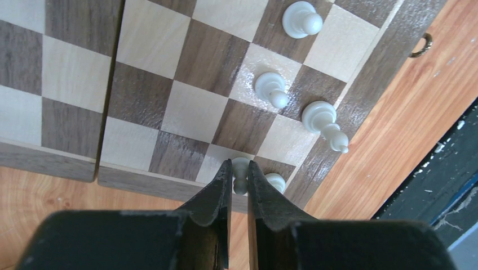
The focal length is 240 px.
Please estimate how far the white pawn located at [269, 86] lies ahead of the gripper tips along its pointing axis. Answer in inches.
0.7 inches
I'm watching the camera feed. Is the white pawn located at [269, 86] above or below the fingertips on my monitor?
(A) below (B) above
B
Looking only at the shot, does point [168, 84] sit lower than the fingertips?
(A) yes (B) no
B
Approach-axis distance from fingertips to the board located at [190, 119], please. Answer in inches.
0.5 inches
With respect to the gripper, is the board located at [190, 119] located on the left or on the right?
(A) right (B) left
B
